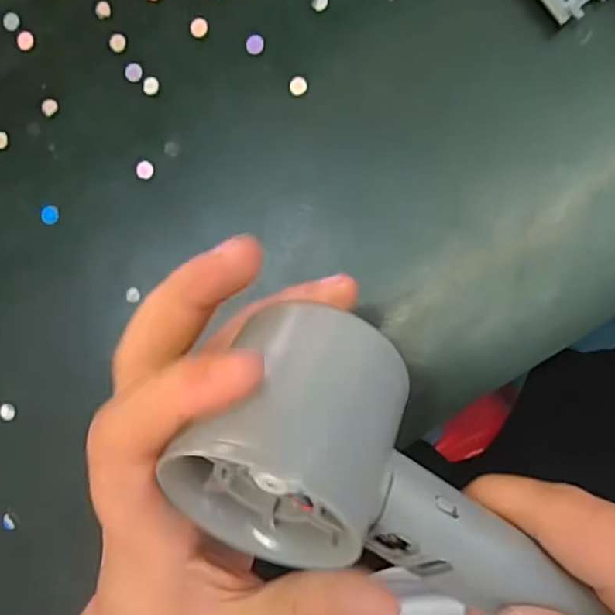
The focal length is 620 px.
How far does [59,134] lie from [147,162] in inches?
1.91

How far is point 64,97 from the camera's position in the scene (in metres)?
0.32

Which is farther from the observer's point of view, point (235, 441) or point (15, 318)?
point (15, 318)

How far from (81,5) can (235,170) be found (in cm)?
11.4

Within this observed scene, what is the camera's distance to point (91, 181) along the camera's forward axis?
31.4cm

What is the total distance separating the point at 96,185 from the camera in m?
0.31

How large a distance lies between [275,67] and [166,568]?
226 millimetres

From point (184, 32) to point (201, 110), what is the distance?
0.132 ft

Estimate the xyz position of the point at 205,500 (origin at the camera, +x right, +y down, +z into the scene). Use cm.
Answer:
(-2.8, 5.4, 17.2)

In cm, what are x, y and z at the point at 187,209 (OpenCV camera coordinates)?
(-5.6, -4.6, 30.6)

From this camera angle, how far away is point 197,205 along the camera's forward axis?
0.30 meters

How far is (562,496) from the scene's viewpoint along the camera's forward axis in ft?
0.57

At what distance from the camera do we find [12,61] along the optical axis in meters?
0.33

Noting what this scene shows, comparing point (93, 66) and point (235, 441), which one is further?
point (93, 66)

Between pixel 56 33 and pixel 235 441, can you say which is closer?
pixel 235 441

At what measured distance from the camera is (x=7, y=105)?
12.80 inches

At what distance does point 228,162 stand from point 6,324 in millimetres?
139

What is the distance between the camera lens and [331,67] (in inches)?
11.67

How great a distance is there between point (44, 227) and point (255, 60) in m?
0.13

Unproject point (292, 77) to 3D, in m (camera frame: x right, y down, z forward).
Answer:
(-0.006, -0.106, 0.298)

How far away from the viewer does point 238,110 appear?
0.990 feet
